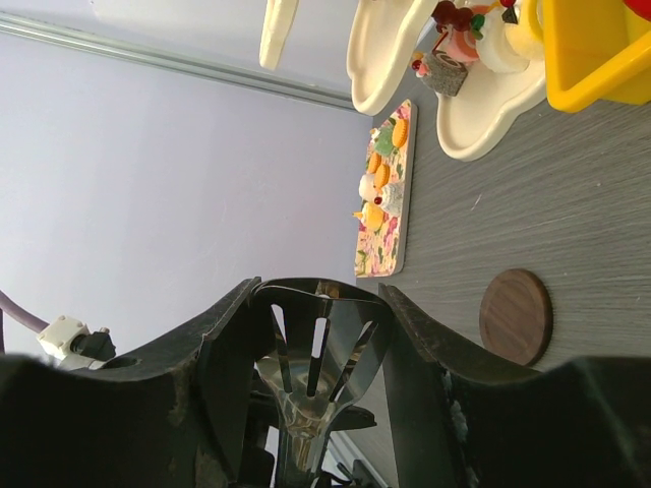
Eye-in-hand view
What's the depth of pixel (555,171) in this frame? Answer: 33.6cm.
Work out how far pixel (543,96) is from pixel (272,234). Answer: 63.0cm.
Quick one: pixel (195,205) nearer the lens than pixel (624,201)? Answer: No.
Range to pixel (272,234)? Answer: 89.0cm.
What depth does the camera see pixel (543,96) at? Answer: 35.8cm.
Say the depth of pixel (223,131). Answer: 89.0cm.
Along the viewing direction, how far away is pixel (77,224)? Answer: 80.2cm.
